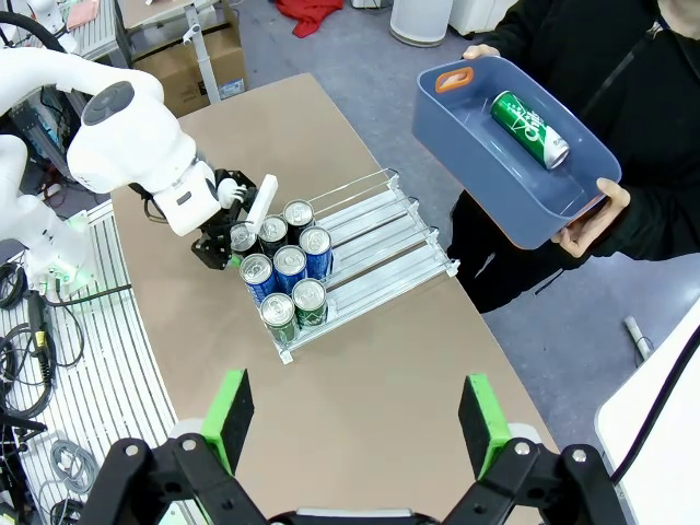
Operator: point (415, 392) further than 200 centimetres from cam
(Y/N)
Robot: N
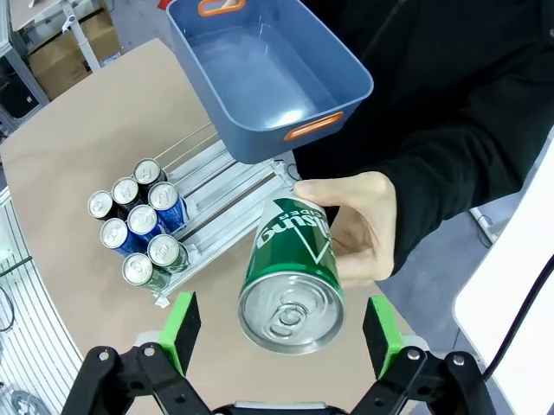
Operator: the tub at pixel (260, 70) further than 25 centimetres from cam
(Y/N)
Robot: Y
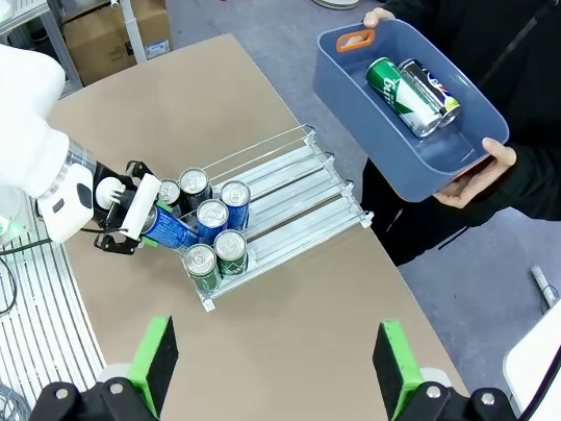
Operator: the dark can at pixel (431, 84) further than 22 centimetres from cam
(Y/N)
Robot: Y
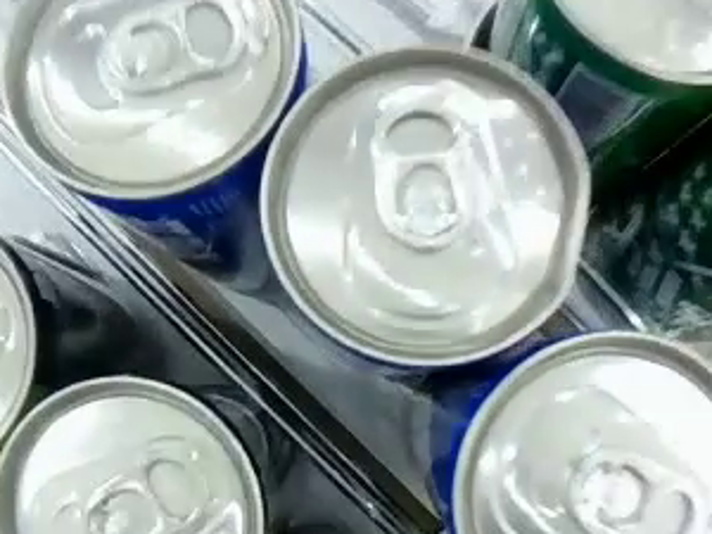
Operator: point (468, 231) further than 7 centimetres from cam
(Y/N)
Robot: Y
